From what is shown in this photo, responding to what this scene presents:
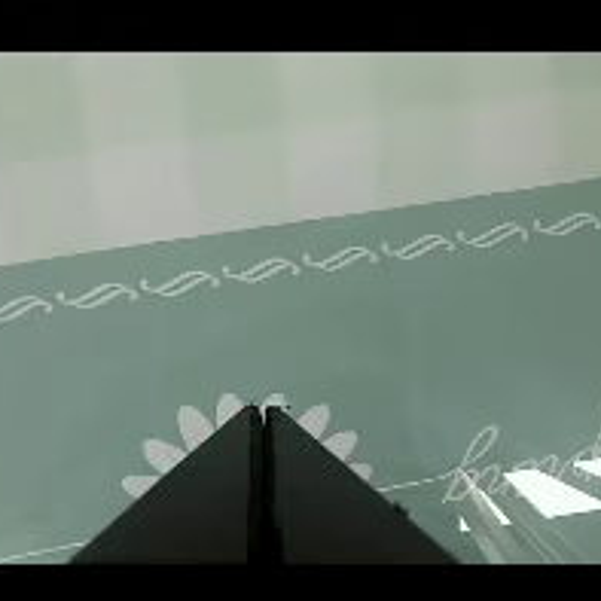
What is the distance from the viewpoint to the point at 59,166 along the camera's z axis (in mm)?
292

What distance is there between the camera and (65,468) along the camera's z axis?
319mm

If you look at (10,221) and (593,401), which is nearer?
(10,221)

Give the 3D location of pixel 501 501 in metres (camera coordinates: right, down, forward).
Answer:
(0.100, 0.100, 0.365)

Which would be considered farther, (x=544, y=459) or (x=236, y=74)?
(x=544, y=459)

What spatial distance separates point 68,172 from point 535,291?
0.701 feet

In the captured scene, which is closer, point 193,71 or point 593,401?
point 193,71

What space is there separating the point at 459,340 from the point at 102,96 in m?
0.189

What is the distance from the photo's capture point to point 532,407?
357 mm

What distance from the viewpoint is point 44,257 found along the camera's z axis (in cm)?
29.9

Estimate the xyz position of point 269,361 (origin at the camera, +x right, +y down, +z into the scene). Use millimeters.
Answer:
(-14, 27, 327)

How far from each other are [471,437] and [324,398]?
0.076 meters

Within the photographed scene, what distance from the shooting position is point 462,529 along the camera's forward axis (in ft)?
1.196

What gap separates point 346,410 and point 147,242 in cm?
11.8

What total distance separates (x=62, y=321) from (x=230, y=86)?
12.0cm

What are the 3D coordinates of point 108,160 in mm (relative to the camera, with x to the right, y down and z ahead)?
(-78, -57, 295)

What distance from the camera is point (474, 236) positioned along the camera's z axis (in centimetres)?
33.3

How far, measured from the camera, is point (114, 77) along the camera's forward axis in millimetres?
289

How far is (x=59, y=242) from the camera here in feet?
0.979

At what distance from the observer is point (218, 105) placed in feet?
0.981

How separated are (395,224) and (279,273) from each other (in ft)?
0.182
